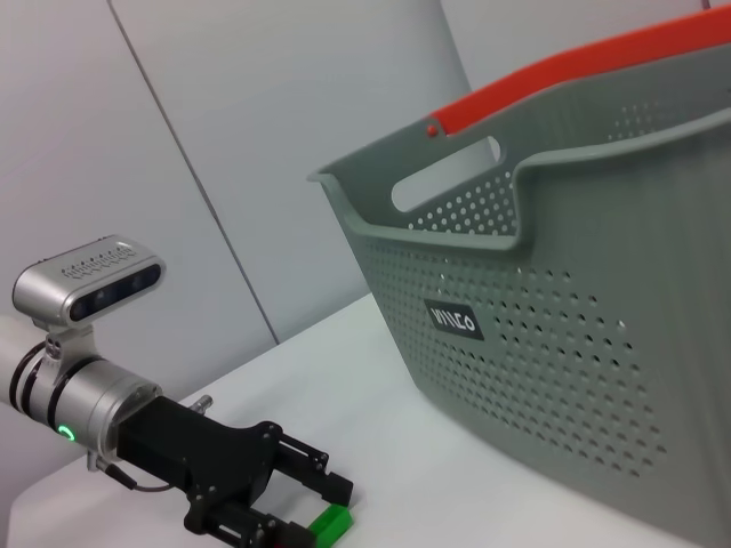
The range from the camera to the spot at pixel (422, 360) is 0.484 metres.
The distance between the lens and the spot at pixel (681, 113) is 0.498 metres.
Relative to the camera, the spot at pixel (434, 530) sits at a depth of 0.400 metres.
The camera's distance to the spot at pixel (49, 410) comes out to 0.452 metres.
